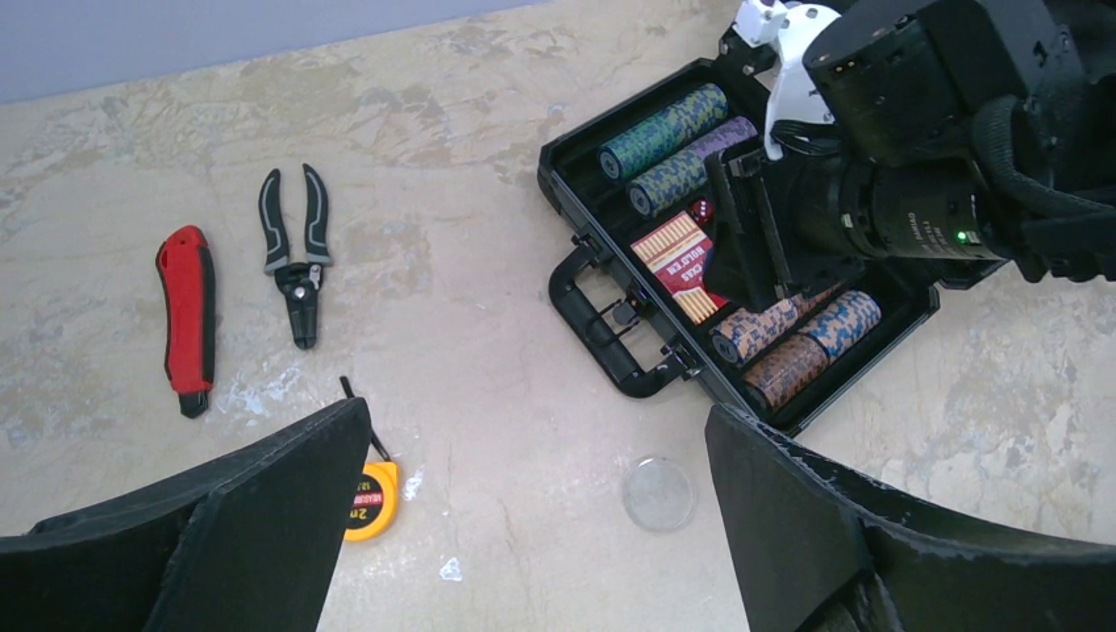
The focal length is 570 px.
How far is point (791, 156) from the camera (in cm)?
31.2
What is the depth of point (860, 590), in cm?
7.3
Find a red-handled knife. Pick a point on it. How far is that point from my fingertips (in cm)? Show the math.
Where the fingertips would meet: pixel (537, 412), depth ~ 14.8 cm
Red-handled knife: pixel (183, 262), depth ~ 46.7 cm
Ahead = object depth - fingertip depth = 46.7 - 14.8 = 31.9 cm
Right of the fingertips ~ -30.9 cm
Down from the fingertips ~ -7.1 cm
Straight-line distance = sqrt(ahead**2 + right**2 + down**2) = sqrt(31.9**2 + (-30.9)**2 + (-7.1)**2) = 45.0 cm
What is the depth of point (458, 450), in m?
0.460
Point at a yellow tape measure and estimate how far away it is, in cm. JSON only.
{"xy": [378, 487], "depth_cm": 42.5}
